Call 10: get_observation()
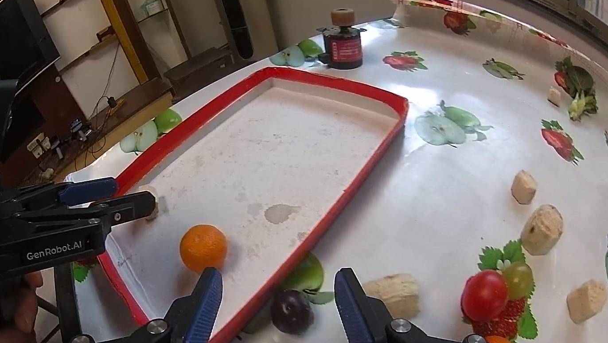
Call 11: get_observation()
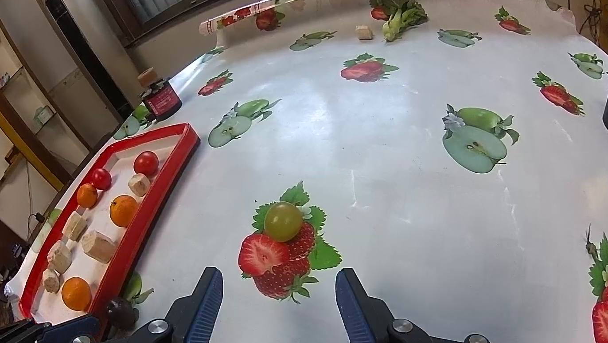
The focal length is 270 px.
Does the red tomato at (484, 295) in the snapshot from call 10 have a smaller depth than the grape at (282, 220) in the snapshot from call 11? Yes
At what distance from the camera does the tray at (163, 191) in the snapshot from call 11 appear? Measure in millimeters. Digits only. 266
